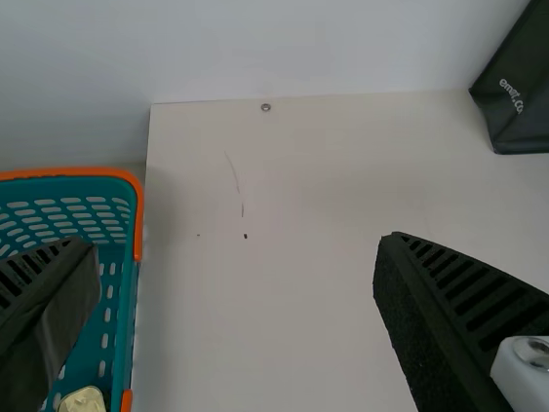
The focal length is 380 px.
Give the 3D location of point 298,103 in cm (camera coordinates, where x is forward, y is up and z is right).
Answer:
(57.3, 15.3, 3.6)

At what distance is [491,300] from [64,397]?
532 millimetres

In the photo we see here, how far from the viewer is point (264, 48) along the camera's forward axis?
1.633 feet

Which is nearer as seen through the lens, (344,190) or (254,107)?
(344,190)

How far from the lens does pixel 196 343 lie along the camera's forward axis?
0.408 metres

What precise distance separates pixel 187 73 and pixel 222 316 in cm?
32.6

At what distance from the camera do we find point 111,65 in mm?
492

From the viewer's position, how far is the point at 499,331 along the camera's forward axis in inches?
2.95

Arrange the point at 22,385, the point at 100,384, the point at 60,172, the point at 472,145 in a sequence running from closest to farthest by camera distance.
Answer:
the point at 22,385
the point at 60,172
the point at 100,384
the point at 472,145

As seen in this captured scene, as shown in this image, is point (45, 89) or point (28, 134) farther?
point (28, 134)

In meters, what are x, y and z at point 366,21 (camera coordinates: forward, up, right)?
(0.480, 0.231, 0.115)

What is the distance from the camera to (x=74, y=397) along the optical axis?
0.454 metres

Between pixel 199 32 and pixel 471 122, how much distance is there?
408mm

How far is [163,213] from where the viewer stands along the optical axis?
479 mm

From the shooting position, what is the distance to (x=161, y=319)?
417mm

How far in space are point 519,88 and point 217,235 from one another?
43.0cm

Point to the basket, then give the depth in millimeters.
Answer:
(122,315), 360 millimeters

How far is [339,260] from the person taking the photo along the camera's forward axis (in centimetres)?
46.0
